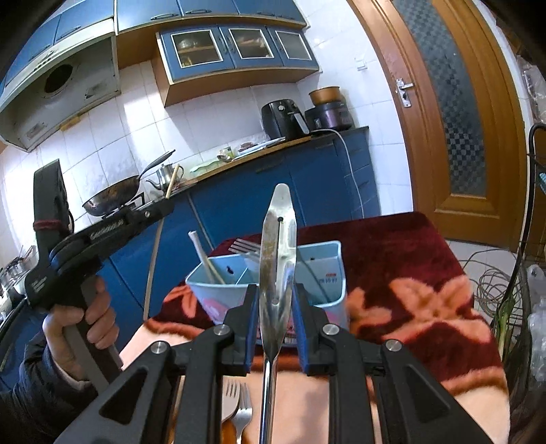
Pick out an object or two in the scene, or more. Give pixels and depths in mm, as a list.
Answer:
- blue organizer box (336, 273): 234 mm
- metal utensil (277, 259): 131 mm

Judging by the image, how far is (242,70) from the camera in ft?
2.935

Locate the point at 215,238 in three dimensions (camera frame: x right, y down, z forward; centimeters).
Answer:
(-23.0, 0.7, 80.8)

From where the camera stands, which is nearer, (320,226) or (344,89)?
(320,226)

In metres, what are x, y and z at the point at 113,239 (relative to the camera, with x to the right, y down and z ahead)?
(-0.124, 0.002, 0.128)

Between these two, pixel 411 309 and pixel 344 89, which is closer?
pixel 411 309

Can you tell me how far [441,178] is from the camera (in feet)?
2.976

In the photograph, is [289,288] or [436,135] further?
[436,135]

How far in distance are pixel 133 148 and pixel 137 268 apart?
0.753 meters

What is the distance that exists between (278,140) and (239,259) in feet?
2.874

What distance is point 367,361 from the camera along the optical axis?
0.211 feet

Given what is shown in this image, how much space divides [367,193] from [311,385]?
140.1 cm

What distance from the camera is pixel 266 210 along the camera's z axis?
0.913 m

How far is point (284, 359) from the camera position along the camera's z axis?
0.220 m

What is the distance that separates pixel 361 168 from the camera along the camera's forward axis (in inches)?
49.71

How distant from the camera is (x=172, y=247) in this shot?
715 mm

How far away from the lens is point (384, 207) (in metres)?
1.453

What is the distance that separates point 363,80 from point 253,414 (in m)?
1.618
